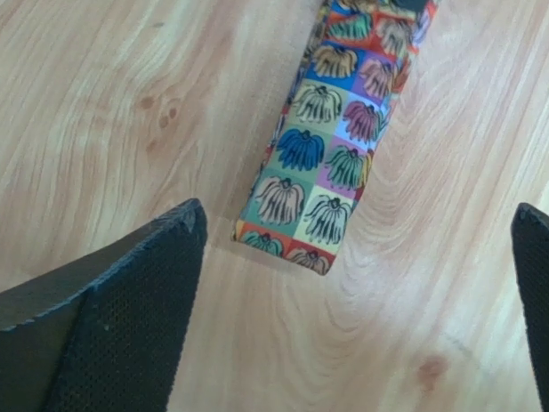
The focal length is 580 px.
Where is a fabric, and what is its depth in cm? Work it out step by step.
Position in the image: (367, 36)
Endpoints: (306, 47), (402, 87)
Size in the image = sqrt((402 - 306)^2 + (87 - 47)^2) = 104 px
Real size: about 4.6 cm
Depth = focal length * real size / size in the image = 580 * 4.6 / 104 = 25.7 cm
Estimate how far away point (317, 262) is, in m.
0.24
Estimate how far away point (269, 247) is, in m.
0.24
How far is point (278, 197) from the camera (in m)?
0.24
